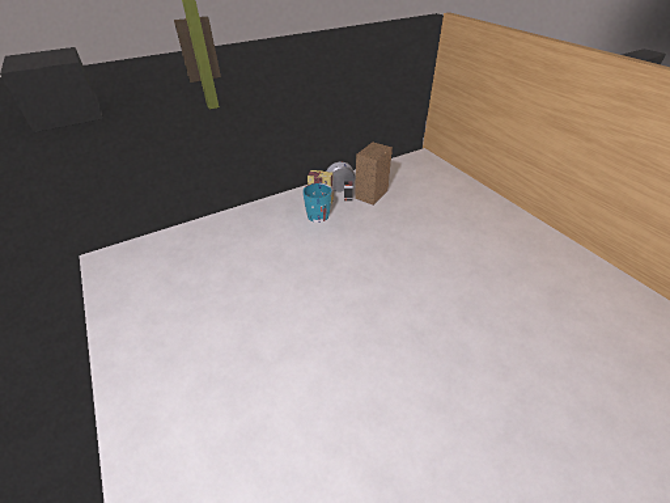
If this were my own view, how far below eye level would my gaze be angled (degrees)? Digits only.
42
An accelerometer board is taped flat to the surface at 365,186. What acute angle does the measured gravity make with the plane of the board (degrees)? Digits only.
0
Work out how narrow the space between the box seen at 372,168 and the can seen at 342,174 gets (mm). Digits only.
25
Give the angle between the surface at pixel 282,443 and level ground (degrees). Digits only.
0
